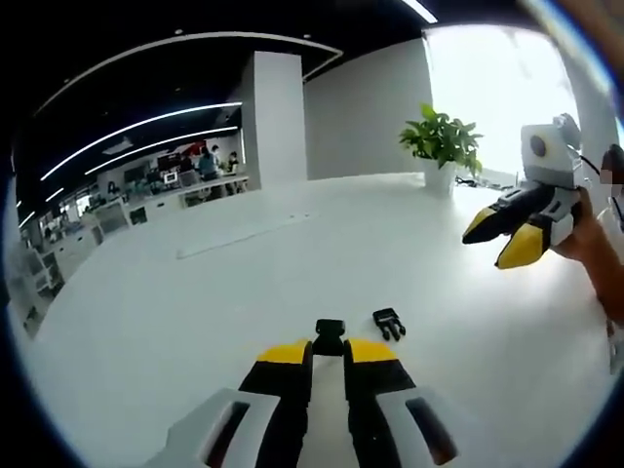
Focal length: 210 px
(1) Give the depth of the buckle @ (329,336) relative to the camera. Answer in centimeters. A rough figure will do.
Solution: 12 cm.
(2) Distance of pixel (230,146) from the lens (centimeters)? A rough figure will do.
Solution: 429 cm.
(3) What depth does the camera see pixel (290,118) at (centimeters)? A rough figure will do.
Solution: 244 cm.
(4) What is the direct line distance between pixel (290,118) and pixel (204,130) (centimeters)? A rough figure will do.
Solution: 276 cm.
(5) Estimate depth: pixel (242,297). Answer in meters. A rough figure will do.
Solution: 0.19 m.
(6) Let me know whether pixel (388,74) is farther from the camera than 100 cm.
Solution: Yes.
